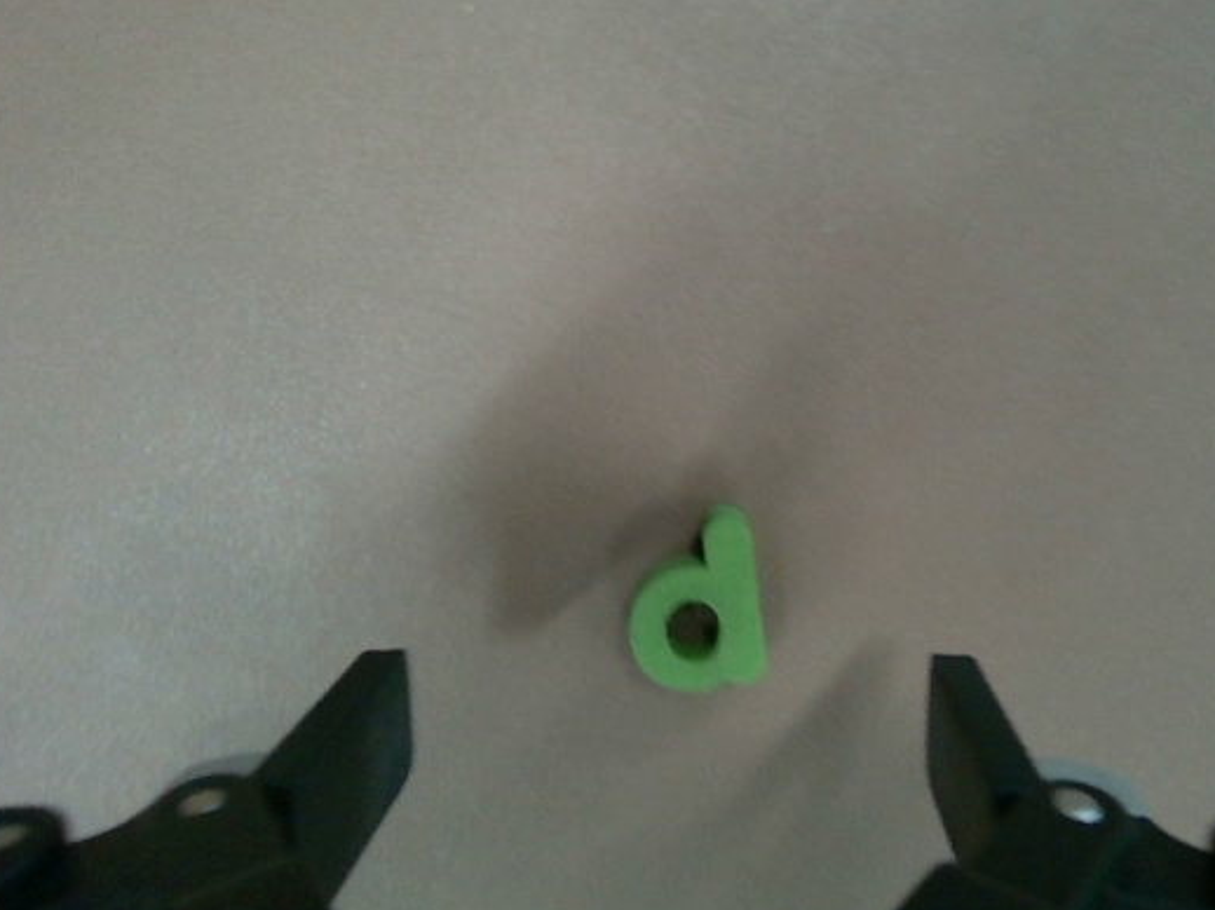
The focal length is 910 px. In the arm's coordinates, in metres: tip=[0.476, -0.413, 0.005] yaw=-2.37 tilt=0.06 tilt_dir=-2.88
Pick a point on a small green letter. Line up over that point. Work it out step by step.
Small green letter: pixel (700, 608)
Going straight down, the gripper lands at: (668, 697)
Gap right in the image ~ 0.007 m
Gap up in the image ~ 0.014 m
Image right, in the arm's axes = (cos(yaw), sin(yaw)) = (cos(-2.37), sin(-2.37)) = (-0.717, -0.697)
Image up, in the arm's axes = (-sin(yaw), cos(yaw)) = (0.697, -0.717)
Move = gap right * image right + gap up * image up = 0.007 * (-0.717, -0.697) + 0.014 * (0.697, -0.717) = (0.005, -0.015) m
New position = tip + move = (0.476, -0.413) + (0.005, -0.015) = (0.481, -0.428) m
Distance to move = sqrt(0.005**2 + (-0.015)**2) = 0.016 m
Lined up already (within 0.02 m)? 0.016 < 0.02, so yes
